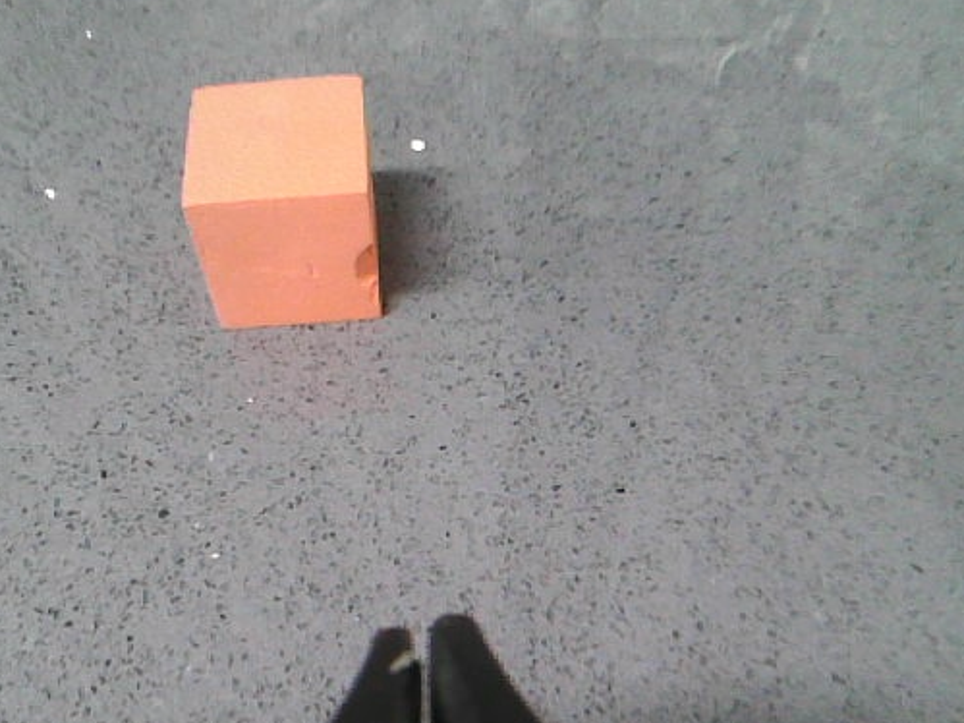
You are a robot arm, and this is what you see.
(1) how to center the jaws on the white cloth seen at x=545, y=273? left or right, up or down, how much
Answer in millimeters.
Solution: I can't find the white cloth in this picture.
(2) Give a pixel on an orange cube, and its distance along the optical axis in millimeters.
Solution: x=284, y=198, 300 millimeters
